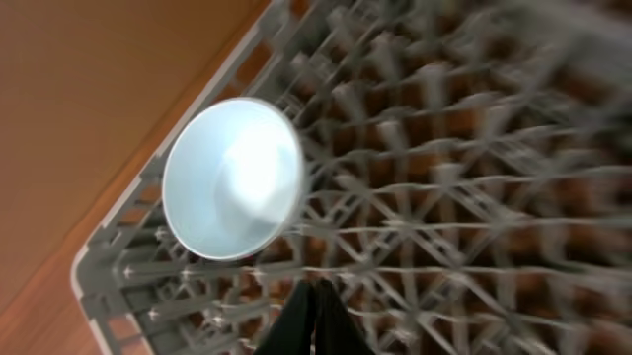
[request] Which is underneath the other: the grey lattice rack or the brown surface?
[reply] The brown surface is underneath the grey lattice rack.
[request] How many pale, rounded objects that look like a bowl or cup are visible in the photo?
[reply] There is one pale, rounded object that looks like a bowl or cup.
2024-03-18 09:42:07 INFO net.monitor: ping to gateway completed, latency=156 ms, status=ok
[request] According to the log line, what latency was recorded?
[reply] 156 ms
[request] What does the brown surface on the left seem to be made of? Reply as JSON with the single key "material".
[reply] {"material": "wood"}
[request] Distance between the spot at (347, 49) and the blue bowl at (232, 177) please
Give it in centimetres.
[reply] 18.5
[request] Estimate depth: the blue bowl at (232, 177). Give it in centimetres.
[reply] 27.9
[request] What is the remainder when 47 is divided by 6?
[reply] 5
